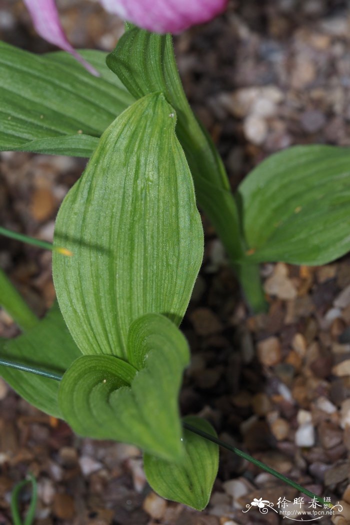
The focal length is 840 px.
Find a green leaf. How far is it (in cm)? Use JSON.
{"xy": [128, 230], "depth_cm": 26.2}
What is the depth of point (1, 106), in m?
0.292
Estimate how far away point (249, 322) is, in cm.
36.9
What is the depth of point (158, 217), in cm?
26.1
